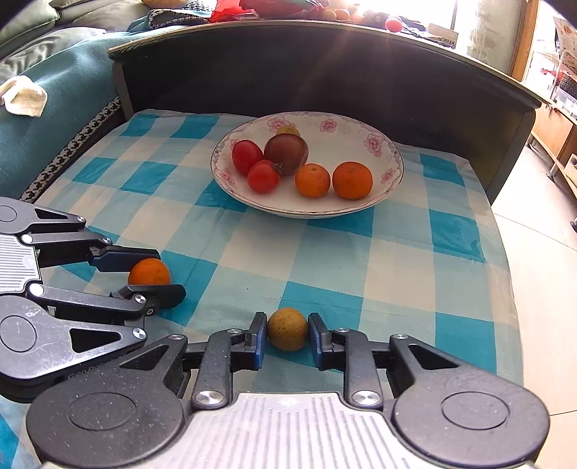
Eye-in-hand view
Tell me the distance from the viewpoint to the spot at column 275, row 248. I need it in inches.
Answer:
8.2 in
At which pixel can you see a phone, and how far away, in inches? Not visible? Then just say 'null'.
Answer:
null
